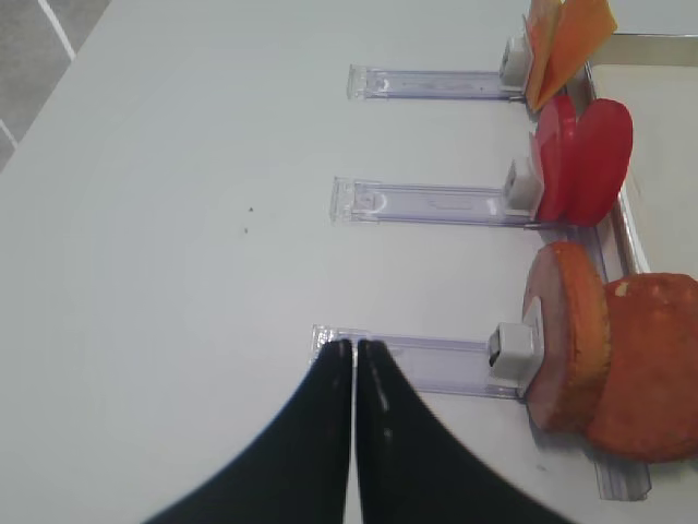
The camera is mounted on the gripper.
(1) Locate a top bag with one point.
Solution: I can't spot any top bag.
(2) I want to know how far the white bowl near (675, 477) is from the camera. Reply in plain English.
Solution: I don't see any white bowl in this image.
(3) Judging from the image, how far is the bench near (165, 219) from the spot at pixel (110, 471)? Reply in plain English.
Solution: Estimated: 180 millimeters.
